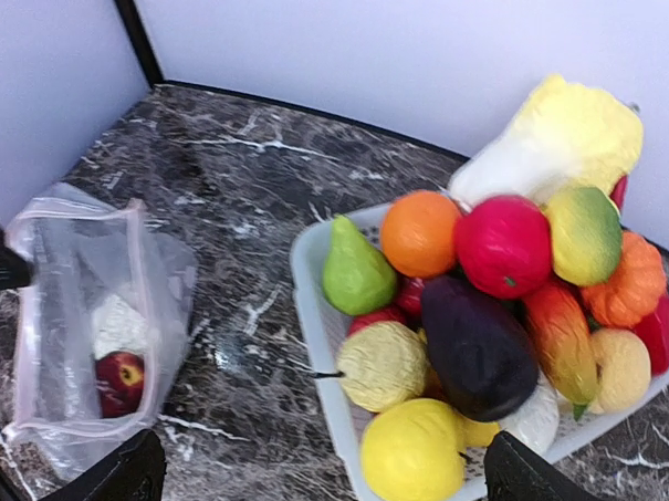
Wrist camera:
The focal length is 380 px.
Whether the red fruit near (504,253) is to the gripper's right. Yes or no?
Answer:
Yes
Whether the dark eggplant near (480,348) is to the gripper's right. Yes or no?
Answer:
Yes
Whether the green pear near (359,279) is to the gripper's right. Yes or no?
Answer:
Yes
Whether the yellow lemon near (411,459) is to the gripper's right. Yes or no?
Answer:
Yes
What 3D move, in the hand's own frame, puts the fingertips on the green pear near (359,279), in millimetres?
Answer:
29 mm right / 58 mm down / 216 mm forward
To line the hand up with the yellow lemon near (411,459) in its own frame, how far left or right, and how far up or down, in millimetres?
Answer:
54 mm right / 111 mm down
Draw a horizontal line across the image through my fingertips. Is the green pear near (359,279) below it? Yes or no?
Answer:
No
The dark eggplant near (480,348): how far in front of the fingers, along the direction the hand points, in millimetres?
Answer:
About 116 mm
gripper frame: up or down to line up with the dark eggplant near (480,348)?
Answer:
Down
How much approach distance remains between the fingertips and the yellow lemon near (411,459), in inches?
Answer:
About 3.0 in
